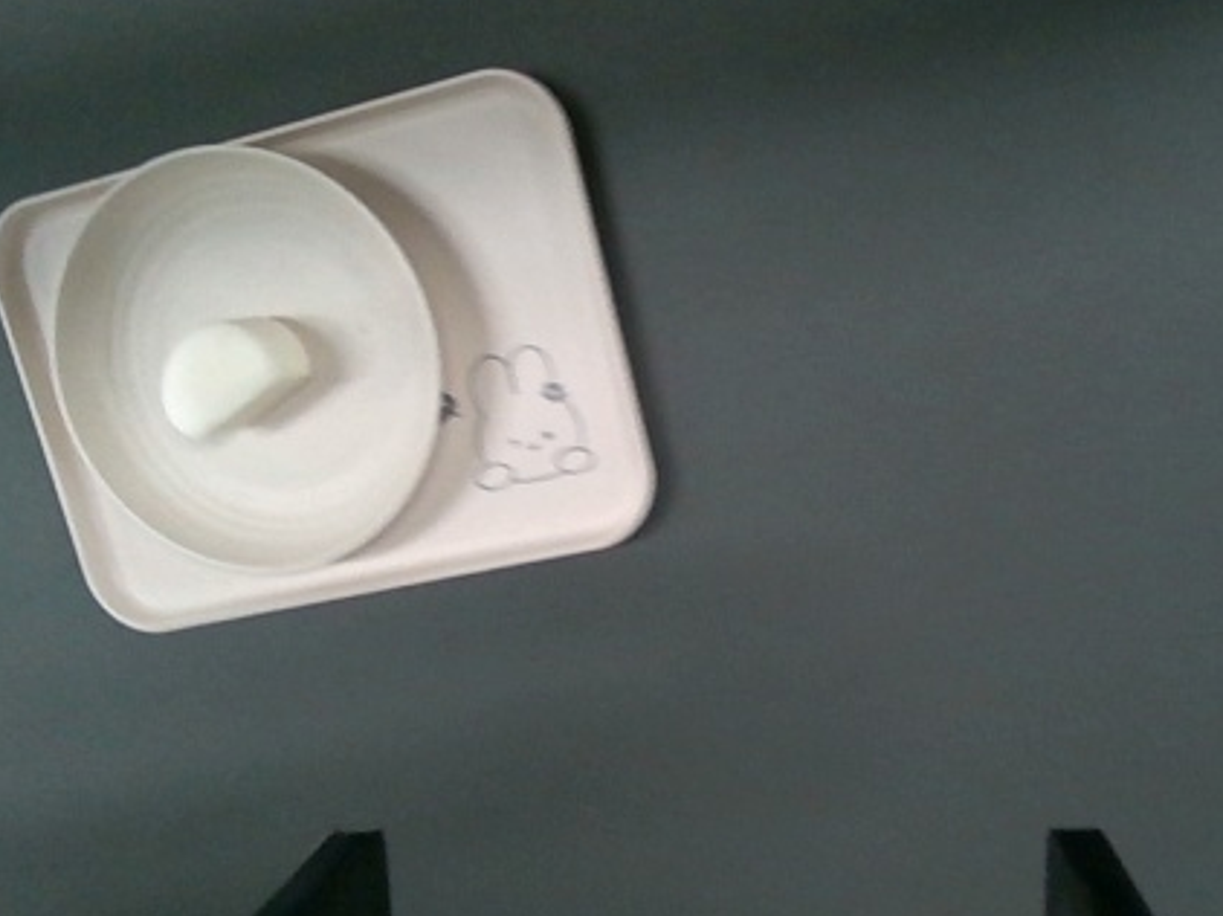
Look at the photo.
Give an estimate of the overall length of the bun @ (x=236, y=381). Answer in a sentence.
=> The true length of the bun @ (x=236, y=381), not its pixel size, is 6.5 cm.
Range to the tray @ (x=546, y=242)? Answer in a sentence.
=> Looking through the camera, the tray @ (x=546, y=242) is about 50.2 cm away.
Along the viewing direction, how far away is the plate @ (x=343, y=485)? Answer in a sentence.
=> Along the camera's viewing axis, the plate @ (x=343, y=485) is 53.9 cm out.
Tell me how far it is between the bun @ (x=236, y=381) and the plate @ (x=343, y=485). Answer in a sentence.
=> The 3D distance between the bun @ (x=236, y=381) and the plate @ (x=343, y=485) comes to 7.3 cm.
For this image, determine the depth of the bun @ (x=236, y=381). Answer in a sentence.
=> Relative to the camera, the bun @ (x=236, y=381) sits at a depth of 49.2 cm.
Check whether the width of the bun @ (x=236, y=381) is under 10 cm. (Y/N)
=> Y.
